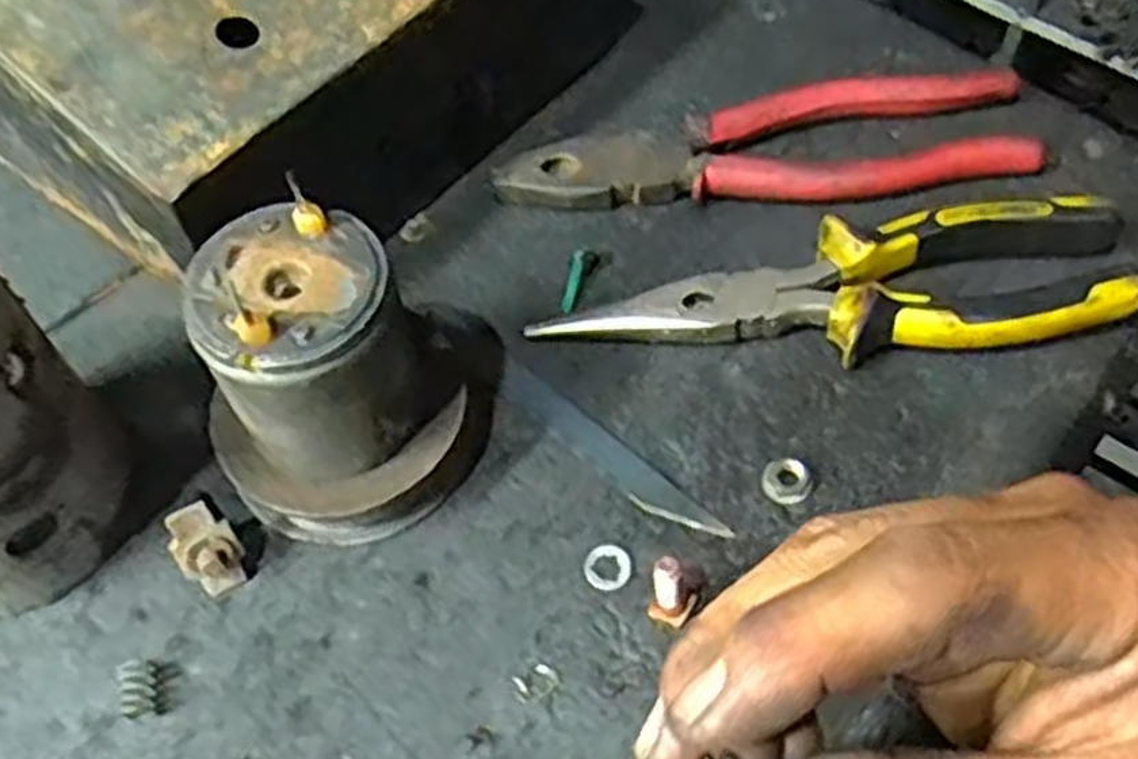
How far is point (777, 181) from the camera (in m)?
0.388
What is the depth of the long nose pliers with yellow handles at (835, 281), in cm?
35.5
